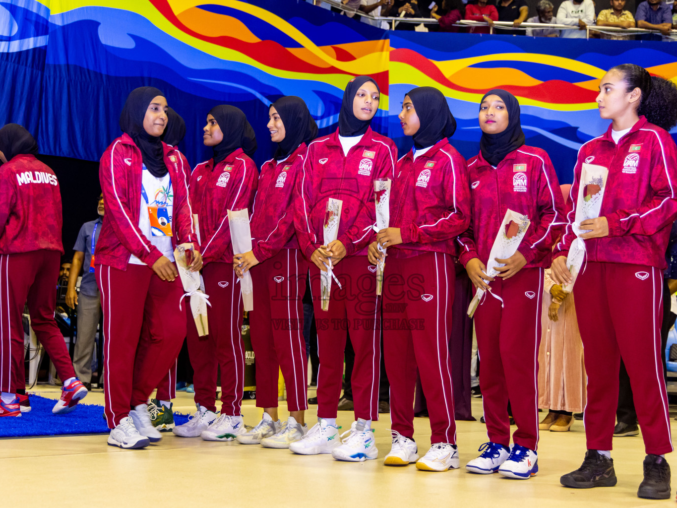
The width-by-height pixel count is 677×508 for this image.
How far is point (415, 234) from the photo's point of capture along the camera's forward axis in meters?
3.25

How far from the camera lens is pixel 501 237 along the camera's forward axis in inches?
124

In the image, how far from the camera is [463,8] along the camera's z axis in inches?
397

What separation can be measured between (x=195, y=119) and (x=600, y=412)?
19.0 feet

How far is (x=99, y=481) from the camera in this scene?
105 inches

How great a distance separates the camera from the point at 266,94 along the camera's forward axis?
314 inches

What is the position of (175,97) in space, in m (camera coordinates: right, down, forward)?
(-1.74, -1.67, 7.40)

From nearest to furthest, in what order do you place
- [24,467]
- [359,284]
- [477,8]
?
1. [24,467]
2. [359,284]
3. [477,8]

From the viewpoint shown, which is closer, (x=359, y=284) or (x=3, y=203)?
(x=359, y=284)

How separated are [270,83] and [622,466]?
5.92 meters

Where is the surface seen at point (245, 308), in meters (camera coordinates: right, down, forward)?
(-0.54, 0.32, 4.04)

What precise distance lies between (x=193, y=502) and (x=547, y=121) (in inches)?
298

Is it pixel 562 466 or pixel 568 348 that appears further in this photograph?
pixel 568 348

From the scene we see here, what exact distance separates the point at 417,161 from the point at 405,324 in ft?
2.69

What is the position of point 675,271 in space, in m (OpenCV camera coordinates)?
(2.16, 0.11, 4.38)

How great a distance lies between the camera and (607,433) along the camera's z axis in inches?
114

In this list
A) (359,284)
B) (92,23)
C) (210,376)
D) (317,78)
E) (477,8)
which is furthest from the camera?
(477,8)

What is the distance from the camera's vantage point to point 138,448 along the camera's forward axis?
11.6 feet

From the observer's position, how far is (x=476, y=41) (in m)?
8.83

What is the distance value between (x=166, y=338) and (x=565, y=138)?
660 cm

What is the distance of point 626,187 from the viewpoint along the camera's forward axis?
2.89m

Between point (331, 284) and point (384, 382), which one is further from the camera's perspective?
point (384, 382)

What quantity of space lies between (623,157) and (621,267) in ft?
1.57
